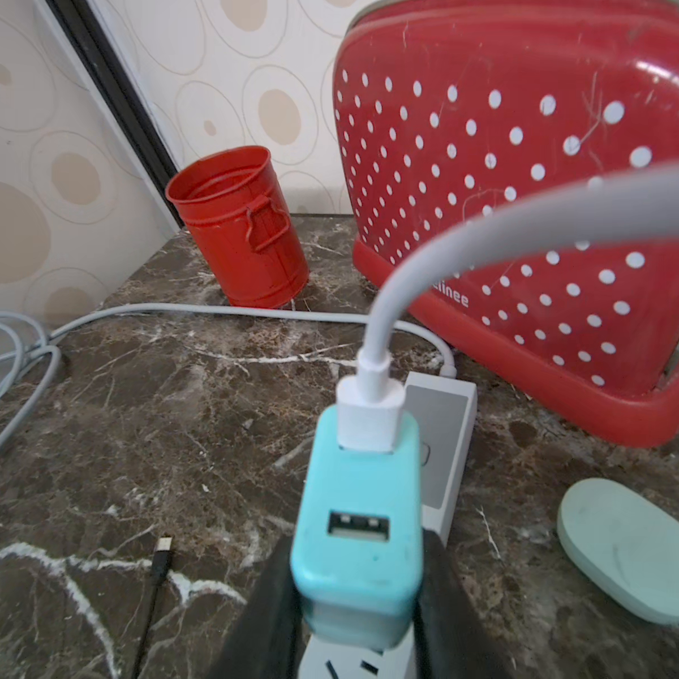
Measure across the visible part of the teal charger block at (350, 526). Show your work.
True span: about 2.5 cm
Edges: (296, 522), (422, 533)
Span in pixels = sqrt((422 - 296)^2 + (533 - 522)^2) = 126 px
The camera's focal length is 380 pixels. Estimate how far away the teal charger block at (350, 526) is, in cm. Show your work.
Depth = focal length * true span / span in pixels = 380 * 2.5 / 126 = 7.5 cm
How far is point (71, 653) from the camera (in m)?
0.212
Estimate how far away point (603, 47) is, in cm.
12.8
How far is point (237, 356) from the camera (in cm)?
34.3
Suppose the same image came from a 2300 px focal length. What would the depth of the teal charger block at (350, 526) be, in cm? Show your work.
Depth = focal length * true span / span in pixels = 2300 * 2.5 / 126 = 45.6 cm
